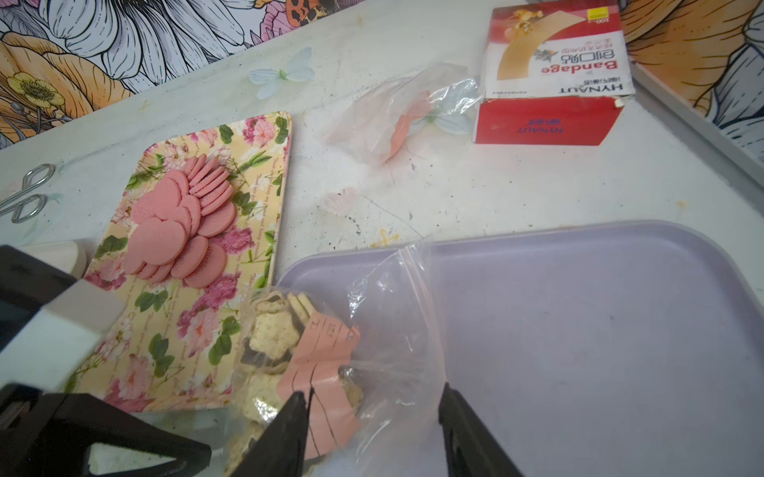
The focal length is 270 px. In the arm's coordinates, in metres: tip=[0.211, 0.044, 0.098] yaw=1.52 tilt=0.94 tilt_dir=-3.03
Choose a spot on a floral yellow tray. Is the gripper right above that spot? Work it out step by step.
Floral yellow tray: pixel (160, 363)
Going straight down, the gripper lands at: (405, 397)
Offset right in the image ≈ -0.205 m
Offset up in the image ≈ 0.021 m
Image right, in the arm's axes = (cos(yaw), sin(yaw)) = (cos(1.52), sin(1.52)) = (0.051, 0.999)
Image up, in the arm's axes = (-sin(yaw), cos(yaw)) = (-0.999, 0.051)
Move = offset right · image right + offset up · image up = -0.205 · (0.051, 0.999) + 0.021 · (-0.999, 0.051) = (-0.031, -0.204) m
Target = tip + move = (0.211, 0.044) + (-0.031, -0.204) = (0.180, -0.160) m
Distance to move = √((-0.031)² + (-0.204)²) = 0.206 m
Lined up (within 0.02 m)? 0.206 ≥ 0.02, so no
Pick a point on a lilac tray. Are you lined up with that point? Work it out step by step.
Lilac tray: pixel (609, 322)
Going straight down, the gripper lands at: (405, 397)
Offset right in the image ≈ 0.133 m
Offset up in the image ≈ 0.042 m
Image right, in the arm's axes = (cos(yaw), sin(yaw)) = (cos(1.52), sin(1.52)) = (0.051, 0.999)
Image up, in the arm's axes = (-sin(yaw), cos(yaw)) = (-0.999, 0.051)
Move = offset right · image right + offset up · image up = 0.133 · (0.051, 0.999) + 0.042 · (-0.999, 0.051) = (-0.035, 0.135) m
Target = tip + move = (0.211, 0.044) + (-0.035, 0.135) = (0.176, 0.179) m
Distance to move = √((-0.035)² + 0.135²) = 0.139 m
Lined up (within 0.02 m)? 0.139 ≥ 0.02, so no
